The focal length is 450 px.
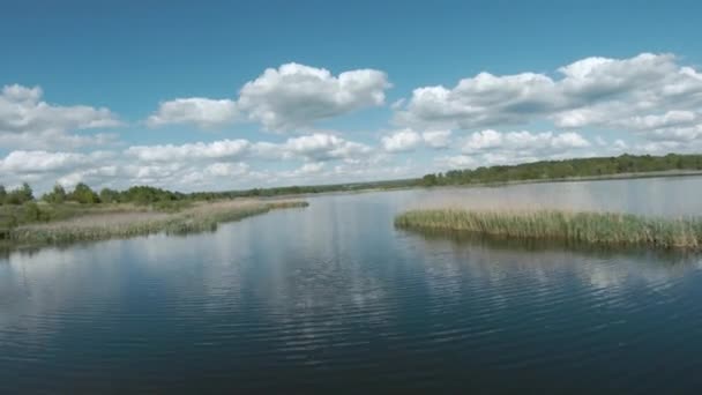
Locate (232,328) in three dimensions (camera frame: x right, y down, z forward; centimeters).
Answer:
(-254, 281, 957)

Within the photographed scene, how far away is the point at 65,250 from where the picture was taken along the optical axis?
26.8 metres

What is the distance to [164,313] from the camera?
11172mm

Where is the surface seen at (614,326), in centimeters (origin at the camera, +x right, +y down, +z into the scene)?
(491, 240, 831)

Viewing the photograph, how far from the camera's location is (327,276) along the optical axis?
14.6 metres

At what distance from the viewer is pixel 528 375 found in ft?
21.3

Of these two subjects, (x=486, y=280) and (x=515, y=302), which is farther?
(x=486, y=280)

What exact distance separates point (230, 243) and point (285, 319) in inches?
650

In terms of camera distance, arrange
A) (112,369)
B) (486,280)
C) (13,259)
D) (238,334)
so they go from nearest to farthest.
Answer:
(112,369), (238,334), (486,280), (13,259)

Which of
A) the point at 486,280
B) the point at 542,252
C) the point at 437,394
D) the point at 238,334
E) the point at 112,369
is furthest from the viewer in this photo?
the point at 542,252

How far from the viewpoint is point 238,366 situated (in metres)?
7.44

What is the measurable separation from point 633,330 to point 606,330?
45cm

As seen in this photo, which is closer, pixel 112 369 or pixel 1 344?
pixel 112 369

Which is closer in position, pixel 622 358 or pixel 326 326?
pixel 622 358

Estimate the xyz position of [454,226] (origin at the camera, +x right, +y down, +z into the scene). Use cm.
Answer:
(603, 172, 2608)

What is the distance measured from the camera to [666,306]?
9.36m

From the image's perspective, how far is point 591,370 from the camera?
655cm

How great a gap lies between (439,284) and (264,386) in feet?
22.7

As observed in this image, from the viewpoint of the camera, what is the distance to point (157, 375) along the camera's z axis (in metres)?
7.30

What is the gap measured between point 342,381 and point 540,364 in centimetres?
305

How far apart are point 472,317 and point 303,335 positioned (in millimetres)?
3540

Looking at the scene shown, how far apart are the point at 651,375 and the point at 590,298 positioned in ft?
13.3

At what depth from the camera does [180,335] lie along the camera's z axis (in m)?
9.34
